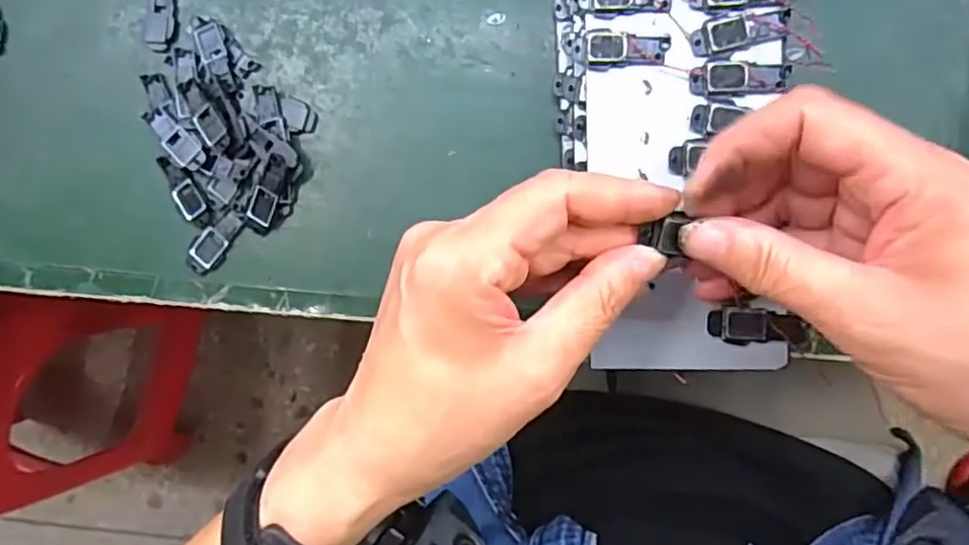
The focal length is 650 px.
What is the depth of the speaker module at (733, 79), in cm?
27.1
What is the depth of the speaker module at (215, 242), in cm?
32.2
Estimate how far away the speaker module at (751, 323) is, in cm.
26.9
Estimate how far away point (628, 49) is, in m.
0.28
